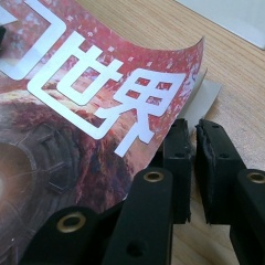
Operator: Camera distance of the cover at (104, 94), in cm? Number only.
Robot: 10.7
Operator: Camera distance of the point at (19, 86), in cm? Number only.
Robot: 12.2
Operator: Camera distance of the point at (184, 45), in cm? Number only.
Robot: 13.9
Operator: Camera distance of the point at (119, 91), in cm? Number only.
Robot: 10.5
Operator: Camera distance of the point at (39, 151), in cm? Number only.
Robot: 10.0
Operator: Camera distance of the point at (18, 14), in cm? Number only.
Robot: 14.3
